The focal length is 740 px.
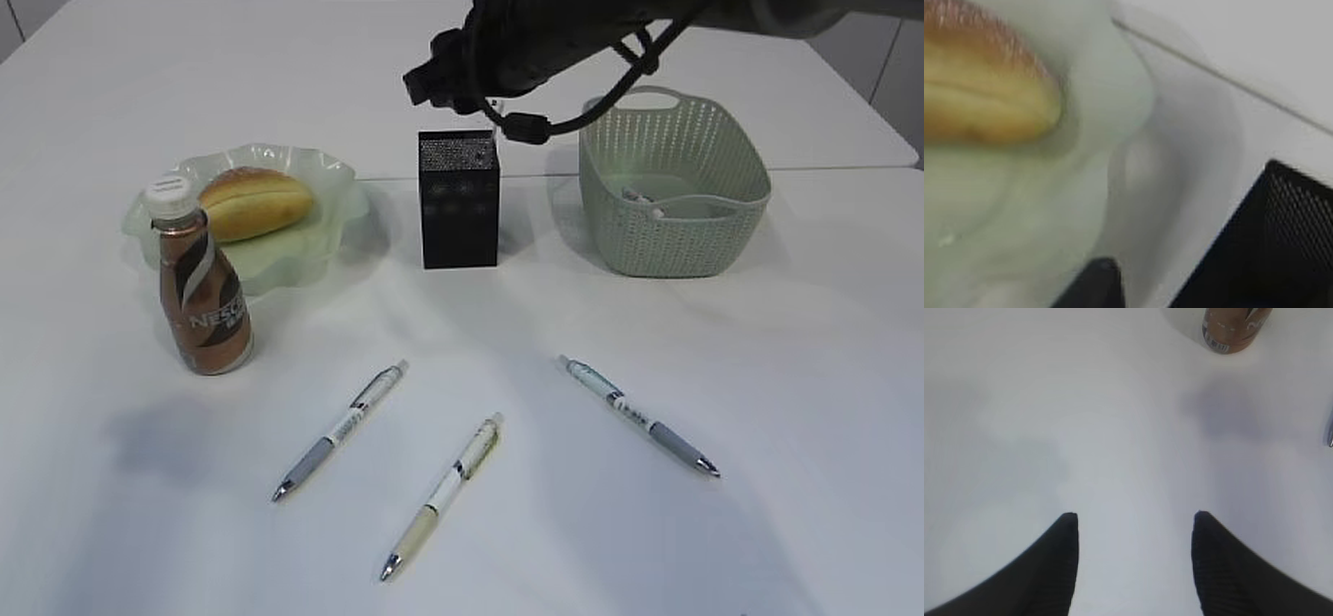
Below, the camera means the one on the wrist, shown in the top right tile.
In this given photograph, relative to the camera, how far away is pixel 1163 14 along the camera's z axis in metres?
0.406

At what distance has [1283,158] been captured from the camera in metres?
0.351

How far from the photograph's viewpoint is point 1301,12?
15.73 inches

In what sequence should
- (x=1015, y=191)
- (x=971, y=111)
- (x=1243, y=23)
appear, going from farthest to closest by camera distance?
(x=1243, y=23), (x=1015, y=191), (x=971, y=111)

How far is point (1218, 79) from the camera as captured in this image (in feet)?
1.245

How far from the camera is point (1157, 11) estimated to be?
1.338 ft

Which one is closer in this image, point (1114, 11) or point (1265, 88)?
point (1265, 88)

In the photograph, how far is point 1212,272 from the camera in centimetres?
22.2

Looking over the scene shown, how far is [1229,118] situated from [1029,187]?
0.101m

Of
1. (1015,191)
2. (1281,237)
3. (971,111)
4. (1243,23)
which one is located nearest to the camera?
(1281,237)

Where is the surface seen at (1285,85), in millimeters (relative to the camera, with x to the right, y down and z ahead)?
(80, -35, 374)

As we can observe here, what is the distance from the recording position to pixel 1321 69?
378 millimetres

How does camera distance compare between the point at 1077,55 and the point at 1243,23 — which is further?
the point at 1243,23

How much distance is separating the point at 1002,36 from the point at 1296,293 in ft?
0.542

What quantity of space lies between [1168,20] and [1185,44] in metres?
0.020

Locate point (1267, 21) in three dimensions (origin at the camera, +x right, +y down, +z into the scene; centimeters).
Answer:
(7.5, -7.2, 39.8)

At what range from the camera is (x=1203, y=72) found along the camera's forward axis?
0.383 m

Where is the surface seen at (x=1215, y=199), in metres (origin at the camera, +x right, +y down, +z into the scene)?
(0.040, 0.021, 0.342)

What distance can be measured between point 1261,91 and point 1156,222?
9.0 cm

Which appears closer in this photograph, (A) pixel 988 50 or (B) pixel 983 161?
(A) pixel 988 50

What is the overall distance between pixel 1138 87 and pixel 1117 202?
2.32 inches

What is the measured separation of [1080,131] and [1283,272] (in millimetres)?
124

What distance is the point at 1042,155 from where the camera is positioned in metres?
0.357
